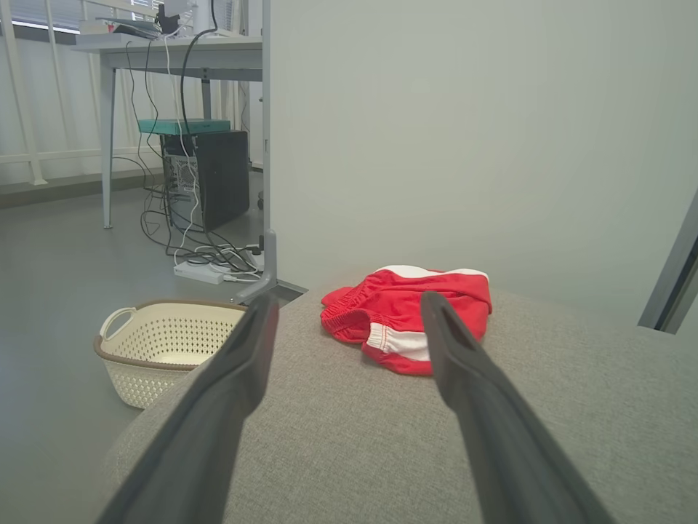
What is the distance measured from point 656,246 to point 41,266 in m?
1.791

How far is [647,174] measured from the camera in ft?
2.029

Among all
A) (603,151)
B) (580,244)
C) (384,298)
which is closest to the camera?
(384,298)

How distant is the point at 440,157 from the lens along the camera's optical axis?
0.792 m

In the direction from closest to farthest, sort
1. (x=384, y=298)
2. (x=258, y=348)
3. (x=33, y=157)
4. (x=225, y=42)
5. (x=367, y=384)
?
(x=258, y=348) < (x=367, y=384) < (x=384, y=298) < (x=225, y=42) < (x=33, y=157)

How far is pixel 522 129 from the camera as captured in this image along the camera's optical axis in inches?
27.53

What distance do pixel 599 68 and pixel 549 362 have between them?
56.7cm

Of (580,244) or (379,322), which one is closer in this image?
(379,322)

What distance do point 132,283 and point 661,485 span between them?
4.528ft

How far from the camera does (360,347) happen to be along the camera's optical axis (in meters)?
0.358

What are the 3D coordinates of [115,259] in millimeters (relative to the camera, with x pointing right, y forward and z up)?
(-895, 1386, 9)

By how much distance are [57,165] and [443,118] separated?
225.7 cm

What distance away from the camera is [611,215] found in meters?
0.663

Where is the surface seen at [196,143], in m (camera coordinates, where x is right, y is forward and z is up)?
(-0.641, 1.543, 0.498)

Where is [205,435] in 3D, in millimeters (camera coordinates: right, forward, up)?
(-25, 61, -30)

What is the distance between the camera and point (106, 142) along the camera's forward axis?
1.527 meters

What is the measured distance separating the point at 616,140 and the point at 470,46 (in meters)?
0.324

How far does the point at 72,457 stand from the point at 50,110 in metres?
2.089

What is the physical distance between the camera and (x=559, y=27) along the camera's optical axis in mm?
626

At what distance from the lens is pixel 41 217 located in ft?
5.717

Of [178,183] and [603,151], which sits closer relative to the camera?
[603,151]

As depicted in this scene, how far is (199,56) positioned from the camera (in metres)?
1.097

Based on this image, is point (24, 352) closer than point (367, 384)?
No
